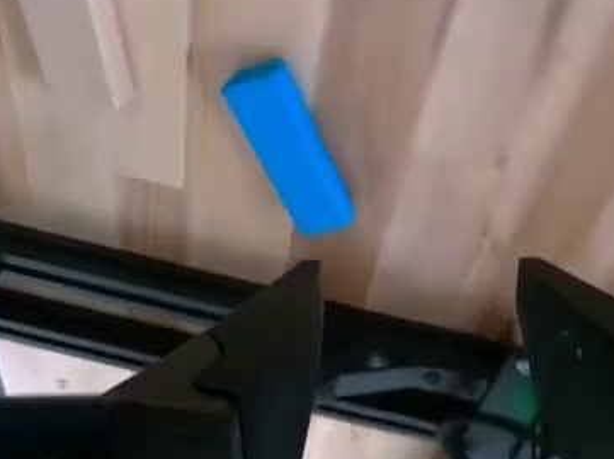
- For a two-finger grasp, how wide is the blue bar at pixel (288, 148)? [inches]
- Approx. 1.1 inches
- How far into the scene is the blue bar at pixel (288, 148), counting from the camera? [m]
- Approx. 0.225 meters
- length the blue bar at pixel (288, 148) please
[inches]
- Approx. 3.1 inches
